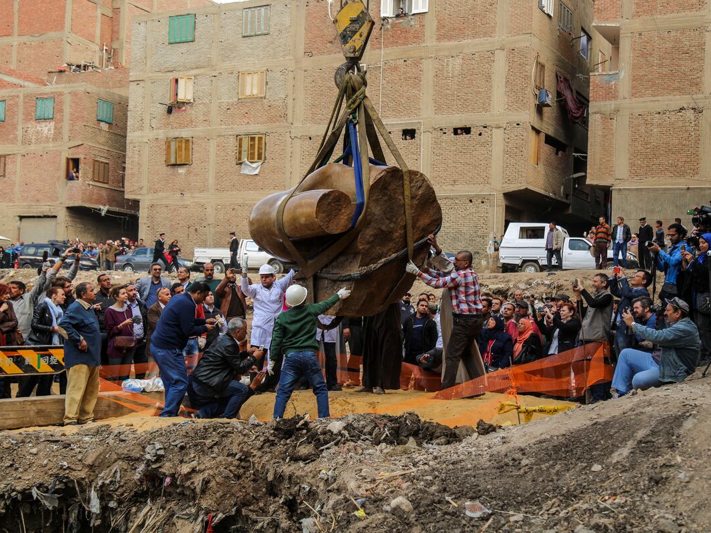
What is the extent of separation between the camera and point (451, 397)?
10284mm

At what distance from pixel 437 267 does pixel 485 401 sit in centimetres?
174

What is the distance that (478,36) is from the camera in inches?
1266

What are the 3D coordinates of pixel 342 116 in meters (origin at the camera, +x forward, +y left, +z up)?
(9.80, 0.15, 1.70)

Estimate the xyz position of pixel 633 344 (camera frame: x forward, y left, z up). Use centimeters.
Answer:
(1067, -341, -96)

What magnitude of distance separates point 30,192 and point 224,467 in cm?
3831

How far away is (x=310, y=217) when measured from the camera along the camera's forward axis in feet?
27.9

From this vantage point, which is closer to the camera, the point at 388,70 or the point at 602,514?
the point at 602,514

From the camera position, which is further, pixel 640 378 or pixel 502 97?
pixel 502 97

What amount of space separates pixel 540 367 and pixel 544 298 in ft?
28.1

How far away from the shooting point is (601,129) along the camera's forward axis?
2961cm

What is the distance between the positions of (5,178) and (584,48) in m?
28.2

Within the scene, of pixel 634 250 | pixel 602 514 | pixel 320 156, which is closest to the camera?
pixel 602 514

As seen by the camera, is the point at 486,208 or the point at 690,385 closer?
the point at 690,385

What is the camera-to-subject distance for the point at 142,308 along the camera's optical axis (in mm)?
12619

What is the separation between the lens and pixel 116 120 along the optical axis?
43262 millimetres

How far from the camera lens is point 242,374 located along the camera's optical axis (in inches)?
383

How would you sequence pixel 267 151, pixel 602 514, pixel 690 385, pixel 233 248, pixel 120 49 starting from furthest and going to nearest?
pixel 120 49 → pixel 267 151 → pixel 233 248 → pixel 690 385 → pixel 602 514

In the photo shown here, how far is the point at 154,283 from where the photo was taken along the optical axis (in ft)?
43.9

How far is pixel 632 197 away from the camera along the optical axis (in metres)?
29.2

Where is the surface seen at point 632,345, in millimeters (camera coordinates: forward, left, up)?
(10662, -3391, -969)

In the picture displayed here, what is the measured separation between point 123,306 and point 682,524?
28.4 ft

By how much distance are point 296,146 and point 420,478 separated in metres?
30.5
